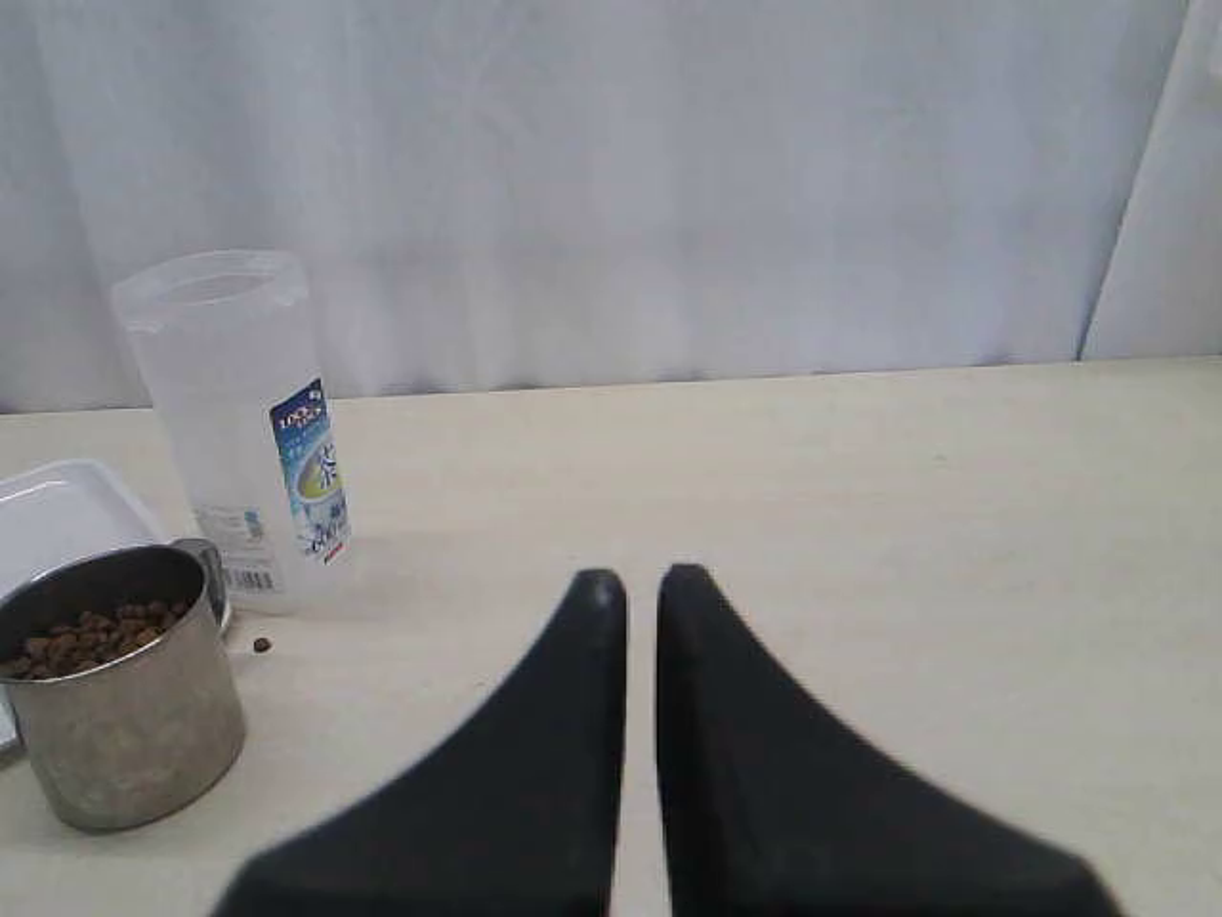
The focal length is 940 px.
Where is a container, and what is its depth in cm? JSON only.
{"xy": [218, 325], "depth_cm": 41.5}
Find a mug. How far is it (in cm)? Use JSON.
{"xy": [128, 736], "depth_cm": 35.2}
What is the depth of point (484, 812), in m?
0.063
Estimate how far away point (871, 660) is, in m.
0.431
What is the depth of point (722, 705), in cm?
8.3
